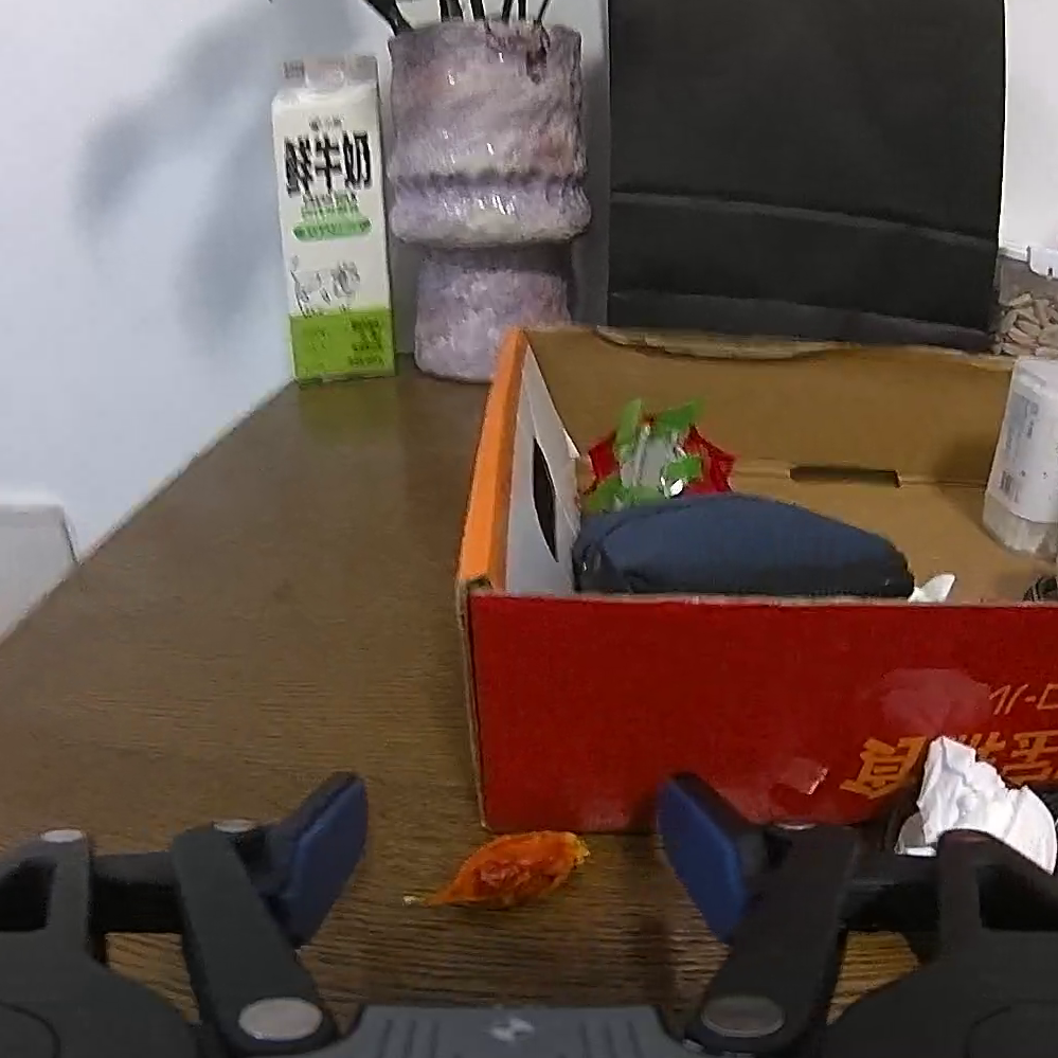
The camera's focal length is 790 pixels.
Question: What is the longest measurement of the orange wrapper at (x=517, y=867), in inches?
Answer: Approx. 1.4 inches.

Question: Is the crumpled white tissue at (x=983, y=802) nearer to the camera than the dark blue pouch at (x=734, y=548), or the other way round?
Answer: The crumpled white tissue.

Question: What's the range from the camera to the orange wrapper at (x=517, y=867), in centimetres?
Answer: Approx. 17.0 centimetres.

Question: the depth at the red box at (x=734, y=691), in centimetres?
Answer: Approx. 15.9 centimetres.

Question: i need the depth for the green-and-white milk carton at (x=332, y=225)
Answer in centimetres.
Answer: Approx. 48.9 centimetres.

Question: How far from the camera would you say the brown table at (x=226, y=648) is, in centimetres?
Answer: Approx. 26.5 centimetres.

